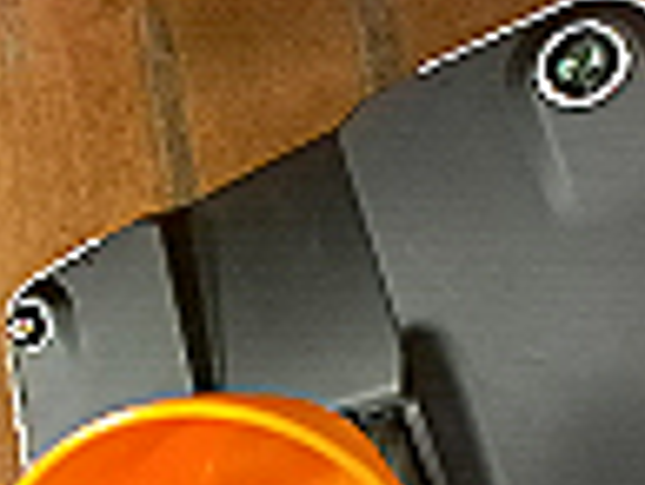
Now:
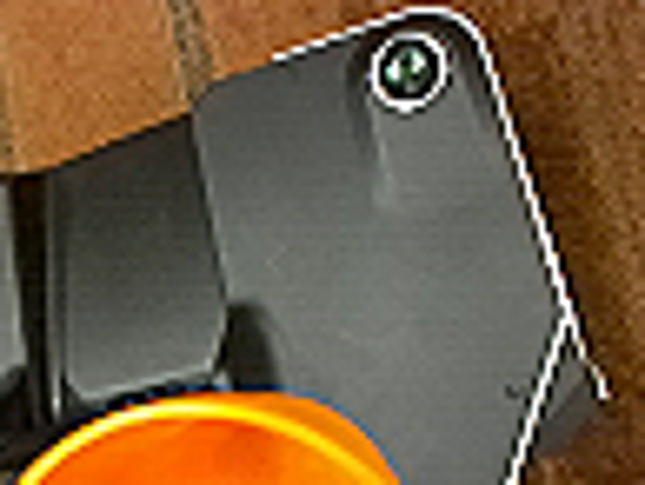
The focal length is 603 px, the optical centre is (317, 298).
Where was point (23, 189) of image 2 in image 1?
[172, 228]
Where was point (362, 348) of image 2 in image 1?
[556, 368]
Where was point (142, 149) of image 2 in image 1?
[286, 175]
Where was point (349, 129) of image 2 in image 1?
[515, 134]
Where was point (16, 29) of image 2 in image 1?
[134, 67]
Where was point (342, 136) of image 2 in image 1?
[511, 141]
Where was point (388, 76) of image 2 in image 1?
[559, 72]
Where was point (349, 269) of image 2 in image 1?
[533, 283]
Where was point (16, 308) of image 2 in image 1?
[181, 346]
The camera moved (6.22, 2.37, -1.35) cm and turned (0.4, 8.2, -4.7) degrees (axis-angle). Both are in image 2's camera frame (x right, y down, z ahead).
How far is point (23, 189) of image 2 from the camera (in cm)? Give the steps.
Same point in image 1: (172, 228)
Lens distortion: small
Corrected for the turn = (172, 228) rotated by (-0.4, -8.2, 4.7) degrees = (84, 213)
Shift in x = 84 - 23 = 61 px
Pixels from centre = 84 - 317 = -233 px
Depth = (focal length × move right - pixels from centre × move ahead) / shift = (603 × 6.22 - (-233) × (-1.35)) / 61 = (3750.66 - 314.55) / 61 = 3436.11 / 61 = 56.3 cm
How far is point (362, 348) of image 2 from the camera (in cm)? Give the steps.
Same point in image 1: (556, 368)
Lens distortion: small
Corrected for the turn = (556, 368) rotated by (-0.4, -8.2, 4.7) degrees = (455, 384)
Shift in x = 455 - 362 = 93 px
Pixels from centre = 455 - 317 = 138 px
Depth = (focal length × move right - pixels from centre × move ahead) / shift = (603 × 6.22 - 138 × (-1.35)) / 93 = (3750.66 - (-186.3)) / 93 = 3936.96 / 93 = 42.3 cm
